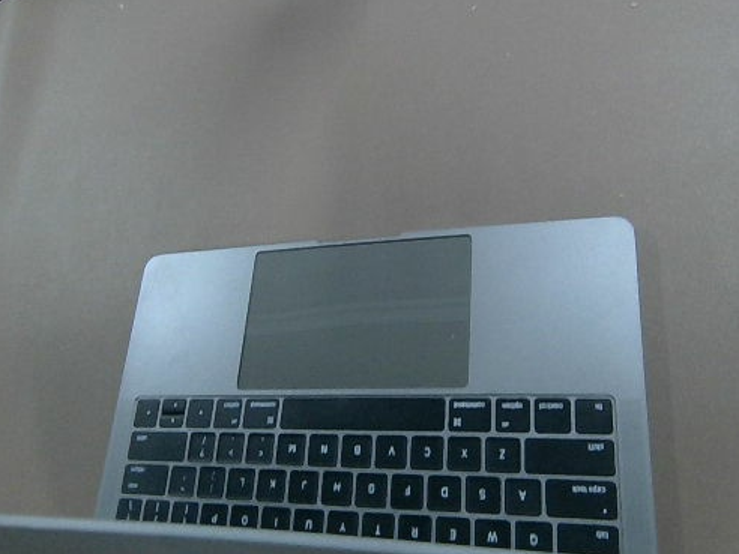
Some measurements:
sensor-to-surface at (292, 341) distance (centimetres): 40
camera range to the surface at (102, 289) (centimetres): 48
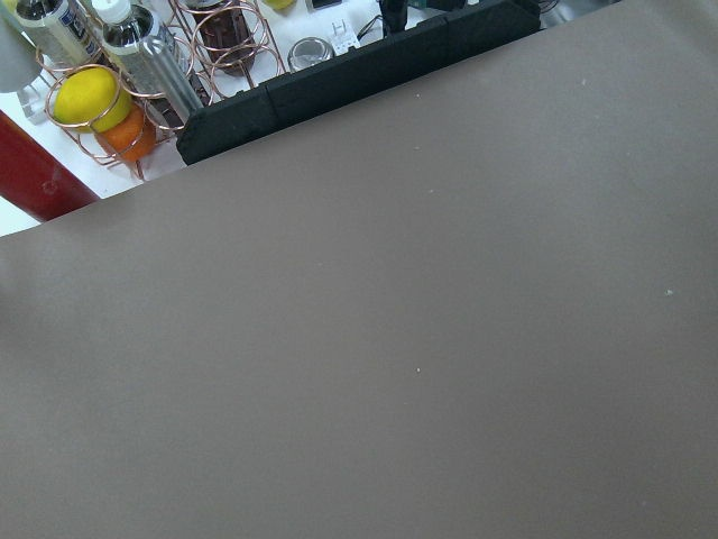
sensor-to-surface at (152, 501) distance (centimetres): 41
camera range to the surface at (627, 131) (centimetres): 48
